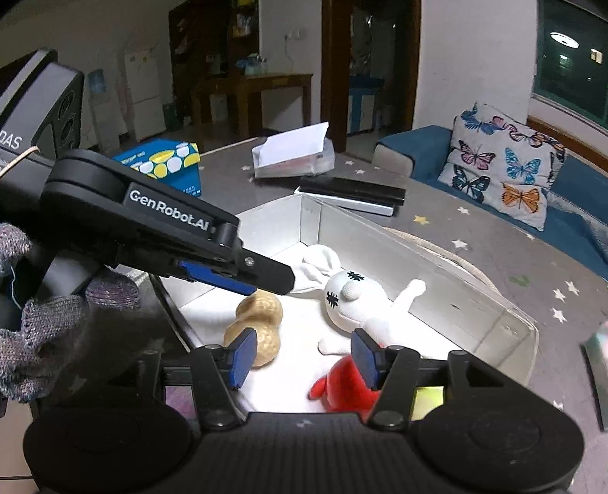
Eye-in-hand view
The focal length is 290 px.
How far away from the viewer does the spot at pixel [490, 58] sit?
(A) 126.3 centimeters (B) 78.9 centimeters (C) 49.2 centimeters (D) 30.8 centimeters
(A)
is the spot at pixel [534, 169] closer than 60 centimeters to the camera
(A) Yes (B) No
(B)
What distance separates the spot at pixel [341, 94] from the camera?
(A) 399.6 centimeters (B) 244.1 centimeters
(B)
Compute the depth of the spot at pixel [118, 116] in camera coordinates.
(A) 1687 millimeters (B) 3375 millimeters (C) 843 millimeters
(B)
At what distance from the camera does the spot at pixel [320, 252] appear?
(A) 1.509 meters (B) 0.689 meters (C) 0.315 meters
(C)
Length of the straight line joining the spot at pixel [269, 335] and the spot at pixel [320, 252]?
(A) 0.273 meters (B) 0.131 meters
(B)
